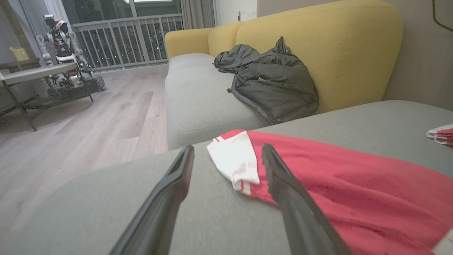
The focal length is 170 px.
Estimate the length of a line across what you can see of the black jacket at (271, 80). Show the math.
True size ≈ 30.2 cm
Edges: (237, 98), (304, 64)
Size in pixels = √((304 - 237)² + (98 - 64)²) = 75 px
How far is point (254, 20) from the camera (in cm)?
124.3
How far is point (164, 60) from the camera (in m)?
3.750
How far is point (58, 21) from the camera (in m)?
2.501
